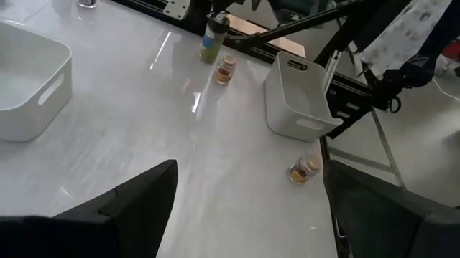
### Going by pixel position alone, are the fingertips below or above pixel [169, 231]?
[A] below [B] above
[B] above

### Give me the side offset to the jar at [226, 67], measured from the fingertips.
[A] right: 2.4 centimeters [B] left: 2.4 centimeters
[B] left: 2.4 centimeters

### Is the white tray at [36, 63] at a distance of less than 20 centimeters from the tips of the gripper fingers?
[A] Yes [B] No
[B] No

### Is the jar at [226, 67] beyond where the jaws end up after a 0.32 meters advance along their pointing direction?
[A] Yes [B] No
[A] Yes

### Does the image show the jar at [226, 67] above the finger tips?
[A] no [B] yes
[B] yes

